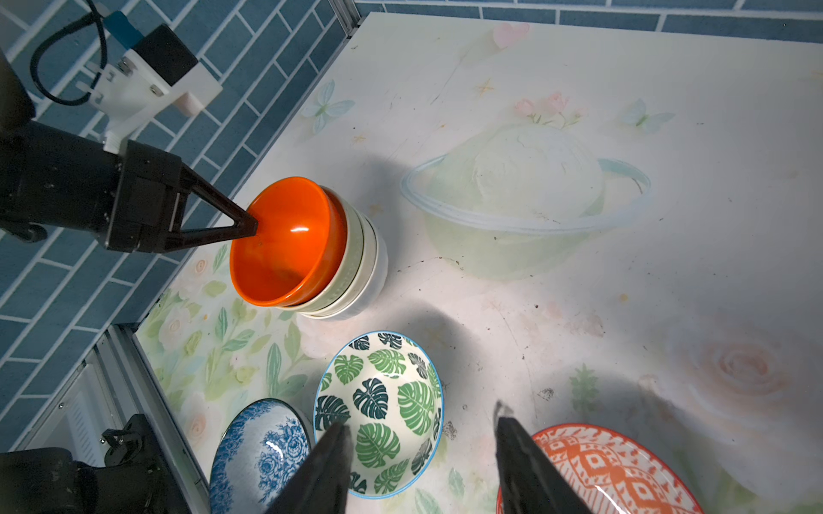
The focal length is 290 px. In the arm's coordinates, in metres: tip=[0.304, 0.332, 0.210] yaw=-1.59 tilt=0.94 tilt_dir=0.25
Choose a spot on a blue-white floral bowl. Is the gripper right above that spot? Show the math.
Blue-white floral bowl: at (264, 448)
Spot straight below the gripper: (491, 416)
Offset right in the picture: about -0.237 m
Offset up in the picture: about -0.033 m
Picture right, in the arm's axes = (cos(yaw), sin(yaw)) = (cos(-1.59), sin(-1.59)) = (-0.019, -1.000)
Picture up, in the arm's axes = (-sin(yaw), cos(yaw)) = (1.000, -0.019)
Move = offset right * picture right + offset up * picture up = -0.237 * (-0.019, -1.000) + (-0.033) * (1.000, -0.019) = (-0.028, 0.238) m
New position = tip + move = (0.304, 0.332) + (-0.028, 0.238) = (0.276, 0.570) m
Length of the move = sqrt((-0.028)^2 + 0.238^2) = 0.240 m
Lined up (within 0.02 m)? 0.240 >= 0.02, so no
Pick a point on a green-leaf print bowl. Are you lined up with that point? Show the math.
Green-leaf print bowl: at (381, 389)
Spot straight below the gripper: (491, 416)
Offset right in the picture: about -0.105 m
Offset up in the picture: about 0.021 m
Picture right, in the arm's axes = (cos(yaw), sin(yaw)) = (cos(-1.59), sin(-1.59)) = (-0.019, -1.000)
Picture up, in the arm's axes = (-sin(yaw), cos(yaw)) = (1.000, -0.019)
Move = offset right * picture right + offset up * picture up = -0.105 * (-0.019, -1.000) + 0.021 * (1.000, -0.019) = (0.023, 0.105) m
New position = tip + move = (0.304, 0.332) + (0.023, 0.105) = (0.327, 0.437) m
Length of the move = sqrt(0.023^2 + 0.105^2) = 0.107 m
Lined up (within 0.02 m)? 0.107 >= 0.02, so no
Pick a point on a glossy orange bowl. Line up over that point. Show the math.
Glossy orange bowl: at (284, 263)
Spot straight below the gripper: (491, 416)
Offset right in the picture: about -0.187 m
Offset up in the picture: about 0.132 m
Picture right, in the arm's axes = (cos(yaw), sin(yaw)) = (cos(-1.59), sin(-1.59)) = (-0.019, -1.000)
Picture up, in the arm's axes = (-sin(yaw), cos(yaw)) = (1.000, -0.019)
Move = offset right * picture right + offset up * picture up = -0.187 * (-0.019, -1.000) + 0.132 * (1.000, -0.019) = (0.136, 0.184) m
New position = tip + move = (0.304, 0.332) + (0.136, 0.184) = (0.440, 0.516) m
Length of the move = sqrt(0.136^2 + 0.184^2) = 0.229 m
Lined up before the move (within 0.02 m)? 0.229 >= 0.02, so no
